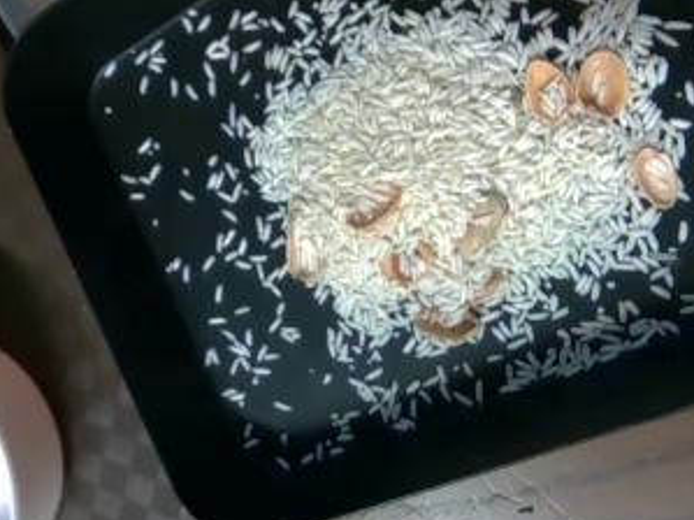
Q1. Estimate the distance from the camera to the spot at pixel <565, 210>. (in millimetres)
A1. Around 246 millimetres

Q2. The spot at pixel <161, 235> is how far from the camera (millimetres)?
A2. Around 277 millimetres

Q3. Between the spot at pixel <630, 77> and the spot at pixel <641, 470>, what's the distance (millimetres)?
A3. Around 119 millimetres

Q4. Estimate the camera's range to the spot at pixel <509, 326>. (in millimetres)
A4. Around 252 millimetres

